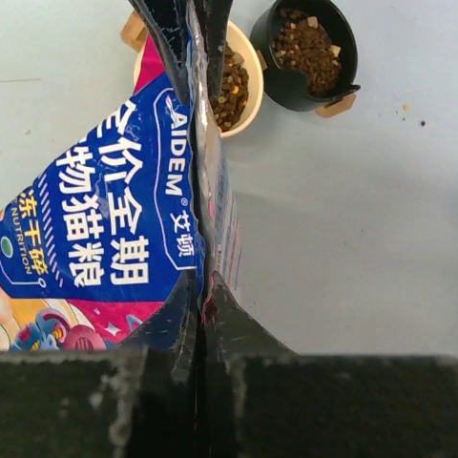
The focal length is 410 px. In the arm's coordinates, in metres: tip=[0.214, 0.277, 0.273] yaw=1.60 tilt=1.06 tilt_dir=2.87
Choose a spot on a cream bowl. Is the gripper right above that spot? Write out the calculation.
Cream bowl: pixel (244, 81)
Where the gripper would land: (71, 275)
Error right in the picture ≈ 0.159 m
Error up in the picture ≈ 0.200 m
Picture right, in the arm's axes = (cos(yaw), sin(yaw)) = (cos(1.60), sin(1.60)) = (-0.029, 1.000)
Picture up, in the arm's axes = (-sin(yaw), cos(yaw)) = (-1.000, -0.029)
Move = error right × picture right + error up × picture up = 0.159 × (-0.029, 1.000) + 0.200 × (-1.000, -0.029) = (-0.205, 0.153) m
New position = tip + move = (0.214, 0.277) + (-0.205, 0.153) = (0.009, 0.430) m
Distance to move = √((-0.205)² + 0.153²) = 0.256 m
Lined up (within 0.02 m)? 0.256 ≥ 0.02, so no
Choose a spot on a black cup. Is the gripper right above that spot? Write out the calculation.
Black cup: pixel (304, 52)
Where the gripper would land: (71, 275)
Error right in the picture ≈ 0.243 m
Error up in the picture ≈ 0.254 m
Picture right, in the arm's axes = (cos(yaw), sin(yaw)) = (cos(1.60), sin(1.60)) = (-0.029, 1.000)
Picture up, in the arm's axes = (-sin(yaw), cos(yaw)) = (-1.000, -0.029)
Move = error right × picture right + error up × picture up = 0.243 × (-0.029, 1.000) + 0.254 × (-1.000, -0.029) = (-0.261, 0.236) m
New position = tip + move = (0.214, 0.277) + (-0.261, 0.236) = (-0.047, 0.513) m
Distance to move = √((-0.261)² + 0.236²) = 0.352 m
Lined up (within 0.02 m)? 0.352 ≥ 0.02, so no
